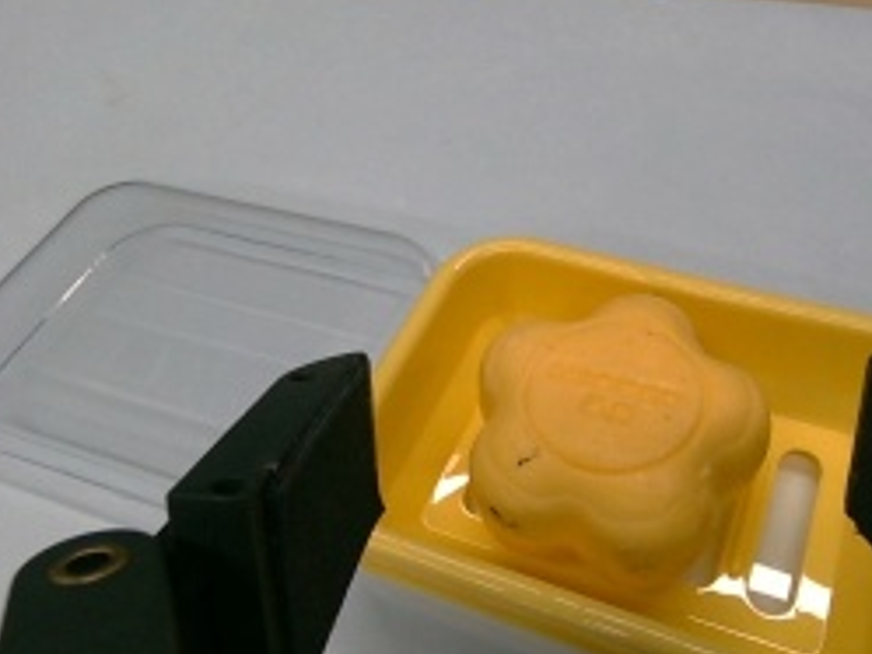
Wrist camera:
<question>width of the flower-shaped soap located at 618,449? I need it in mm. Digits only.</question>
<answer>59</answer>
<question>Can you tell how far the flower-shaped soap located at 618,449 is from the camera? I need it in mm. Digits only.</question>
<answer>149</answer>
